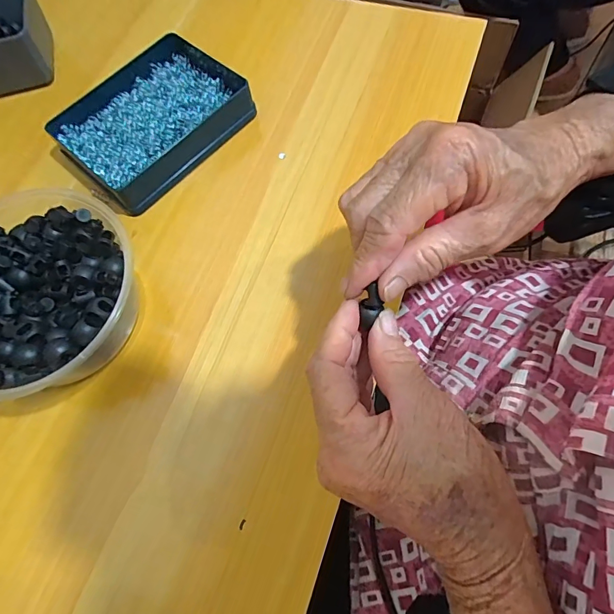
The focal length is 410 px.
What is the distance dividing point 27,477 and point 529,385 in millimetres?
319

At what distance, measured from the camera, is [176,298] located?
31.6 centimetres

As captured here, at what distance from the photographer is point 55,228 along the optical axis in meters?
0.283

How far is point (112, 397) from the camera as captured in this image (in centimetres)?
29.1

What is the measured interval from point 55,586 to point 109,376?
12.6 cm

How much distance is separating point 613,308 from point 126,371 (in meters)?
0.304

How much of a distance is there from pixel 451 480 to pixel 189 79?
1.254ft

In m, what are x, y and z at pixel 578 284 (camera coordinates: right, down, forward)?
(0.195, -0.017, 0.297)

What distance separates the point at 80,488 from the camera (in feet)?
0.869

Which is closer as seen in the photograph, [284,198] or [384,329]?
[384,329]

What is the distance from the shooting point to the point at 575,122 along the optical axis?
21.8 cm

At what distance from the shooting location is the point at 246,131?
0.371 metres

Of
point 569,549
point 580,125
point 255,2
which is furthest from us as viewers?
point 255,2

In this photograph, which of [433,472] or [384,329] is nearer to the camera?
[433,472]

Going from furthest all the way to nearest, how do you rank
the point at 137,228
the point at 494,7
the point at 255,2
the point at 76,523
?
the point at 494,7 → the point at 255,2 → the point at 137,228 → the point at 76,523

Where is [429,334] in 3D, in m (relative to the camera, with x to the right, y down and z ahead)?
(0.103, 0.023, 0.349)

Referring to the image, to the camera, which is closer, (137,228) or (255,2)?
(137,228)

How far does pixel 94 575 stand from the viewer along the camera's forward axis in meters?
0.242

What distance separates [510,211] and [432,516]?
0.141 metres

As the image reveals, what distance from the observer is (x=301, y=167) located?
13.78 inches

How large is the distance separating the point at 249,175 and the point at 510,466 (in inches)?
11.16

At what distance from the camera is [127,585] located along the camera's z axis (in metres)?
0.242

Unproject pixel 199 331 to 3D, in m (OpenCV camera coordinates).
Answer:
(-0.078, 0.018, 0.302)
